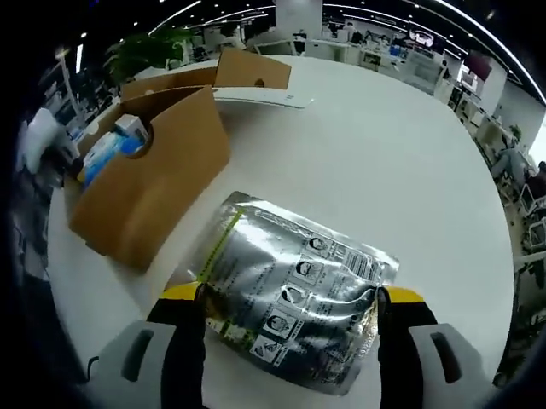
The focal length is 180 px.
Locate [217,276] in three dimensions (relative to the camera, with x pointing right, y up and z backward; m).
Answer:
(-0.049, -0.051, -0.118)

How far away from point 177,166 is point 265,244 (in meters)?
0.094

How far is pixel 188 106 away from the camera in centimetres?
10.8

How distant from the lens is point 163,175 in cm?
11.4

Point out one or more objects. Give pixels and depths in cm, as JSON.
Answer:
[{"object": "silver pouch", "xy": [290, 294], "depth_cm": 11.1}]

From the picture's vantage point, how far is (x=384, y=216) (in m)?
0.149

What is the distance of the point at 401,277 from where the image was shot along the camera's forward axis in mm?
116

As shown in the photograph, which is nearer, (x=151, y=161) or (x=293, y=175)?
(x=151, y=161)

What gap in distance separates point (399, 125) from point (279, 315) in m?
0.334

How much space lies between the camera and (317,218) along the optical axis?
0.490ft

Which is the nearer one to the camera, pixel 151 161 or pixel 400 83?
pixel 151 161

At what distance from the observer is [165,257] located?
0.129 m

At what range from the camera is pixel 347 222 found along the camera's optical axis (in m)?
0.146

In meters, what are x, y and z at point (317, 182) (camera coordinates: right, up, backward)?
(0.032, 0.023, -0.172)

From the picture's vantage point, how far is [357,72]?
1.584ft

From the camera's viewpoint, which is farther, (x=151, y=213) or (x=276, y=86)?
(x=276, y=86)

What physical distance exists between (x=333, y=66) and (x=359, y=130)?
20.73 inches
